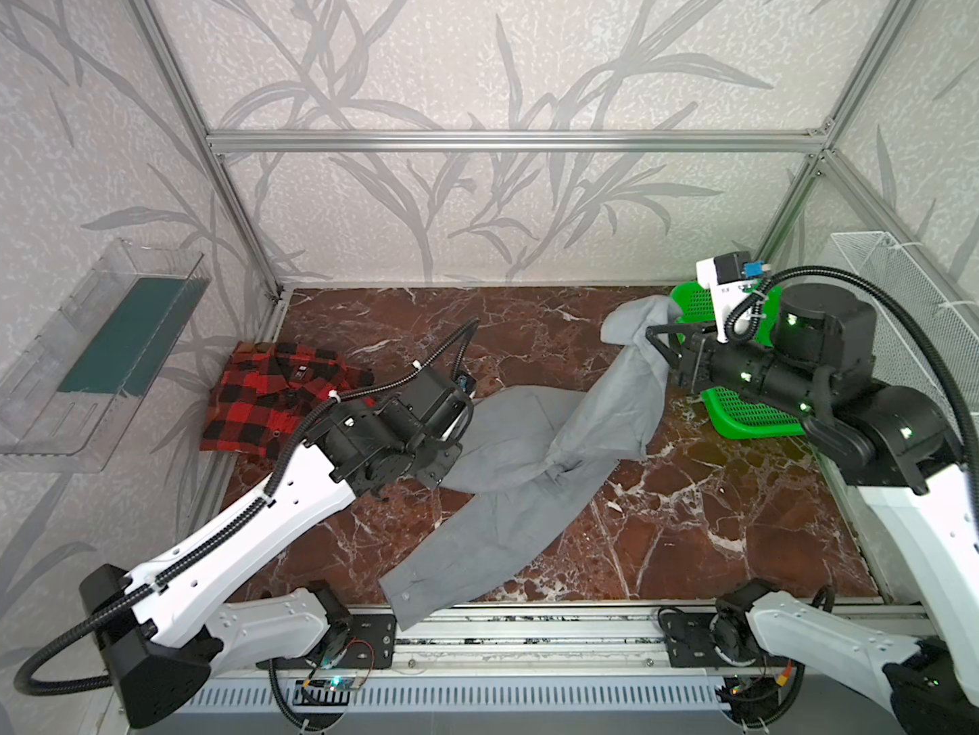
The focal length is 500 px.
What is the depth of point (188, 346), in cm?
96.2
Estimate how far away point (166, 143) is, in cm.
88.9
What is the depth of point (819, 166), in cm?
98.9
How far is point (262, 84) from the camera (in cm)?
90.6
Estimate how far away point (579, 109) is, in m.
0.950
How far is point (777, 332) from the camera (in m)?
0.456
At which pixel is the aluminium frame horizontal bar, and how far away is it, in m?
(216, 139), 0.964 m
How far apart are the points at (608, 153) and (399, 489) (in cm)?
78.3
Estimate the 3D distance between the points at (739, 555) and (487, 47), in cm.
97.4
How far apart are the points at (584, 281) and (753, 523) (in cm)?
66.1
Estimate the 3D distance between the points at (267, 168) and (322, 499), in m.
0.825
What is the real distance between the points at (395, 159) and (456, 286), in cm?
34.8
